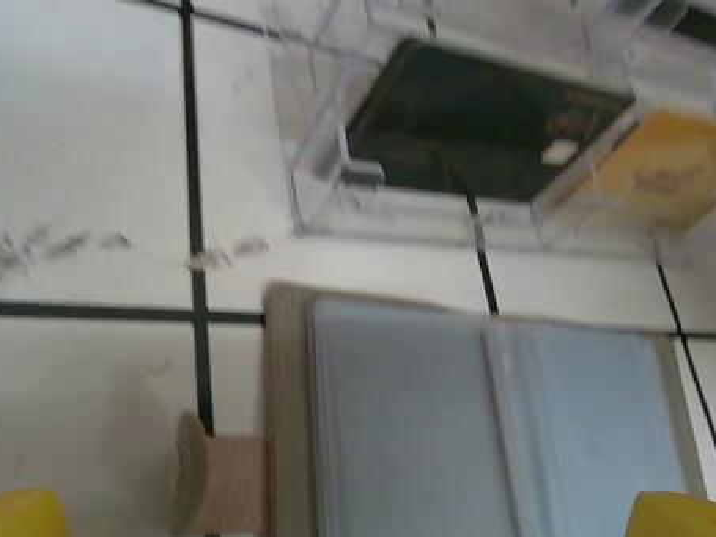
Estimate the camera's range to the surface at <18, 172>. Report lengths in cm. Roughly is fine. That's 15 cm.
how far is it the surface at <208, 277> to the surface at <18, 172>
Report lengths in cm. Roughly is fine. Just about 5 cm.
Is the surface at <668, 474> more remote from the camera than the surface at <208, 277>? yes
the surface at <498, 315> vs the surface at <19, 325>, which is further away The surface at <498, 315>.
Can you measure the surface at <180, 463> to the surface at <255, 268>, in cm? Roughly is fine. My estimate is 6 cm.
